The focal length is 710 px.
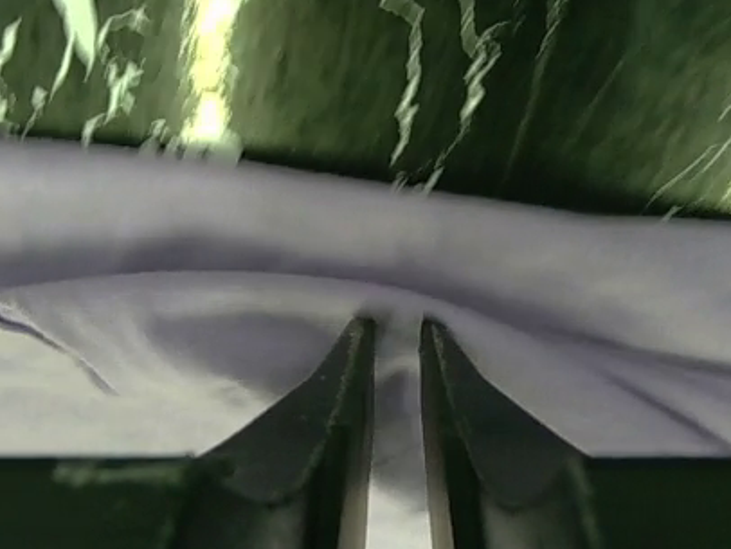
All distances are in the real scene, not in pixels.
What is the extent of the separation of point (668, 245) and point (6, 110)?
0.476 feet

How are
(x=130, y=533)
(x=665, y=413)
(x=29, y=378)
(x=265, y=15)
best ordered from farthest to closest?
(x=29, y=378) > (x=665, y=413) > (x=265, y=15) > (x=130, y=533)

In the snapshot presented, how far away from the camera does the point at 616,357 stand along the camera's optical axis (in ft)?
0.513

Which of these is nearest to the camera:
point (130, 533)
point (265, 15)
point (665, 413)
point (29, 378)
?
point (130, 533)

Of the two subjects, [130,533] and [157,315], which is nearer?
[130,533]

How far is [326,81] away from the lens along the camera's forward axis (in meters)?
0.141

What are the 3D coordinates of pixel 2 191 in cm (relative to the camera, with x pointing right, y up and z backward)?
(-8.1, 1.9, -16.0)

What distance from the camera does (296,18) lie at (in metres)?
0.135

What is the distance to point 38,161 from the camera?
15.7cm

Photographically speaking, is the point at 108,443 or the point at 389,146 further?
the point at 108,443

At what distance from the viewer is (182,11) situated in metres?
0.138

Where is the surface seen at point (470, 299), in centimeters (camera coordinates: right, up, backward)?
(2.4, -0.6, -15.6)

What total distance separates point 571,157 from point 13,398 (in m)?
0.153

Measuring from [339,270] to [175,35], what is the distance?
2.35 inches

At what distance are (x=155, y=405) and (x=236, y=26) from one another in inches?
3.74

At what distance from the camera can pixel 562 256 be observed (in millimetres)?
149

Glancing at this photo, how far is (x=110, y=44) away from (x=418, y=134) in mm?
65

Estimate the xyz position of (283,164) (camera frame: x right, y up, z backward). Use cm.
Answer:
(-1.7, 2.4, -15.2)

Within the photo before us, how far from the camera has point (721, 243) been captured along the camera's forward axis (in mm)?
144

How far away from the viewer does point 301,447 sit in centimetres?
8.4

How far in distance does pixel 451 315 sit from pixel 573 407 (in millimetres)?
35

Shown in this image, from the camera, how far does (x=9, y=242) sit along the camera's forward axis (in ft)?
0.545

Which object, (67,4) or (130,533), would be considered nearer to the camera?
(130,533)
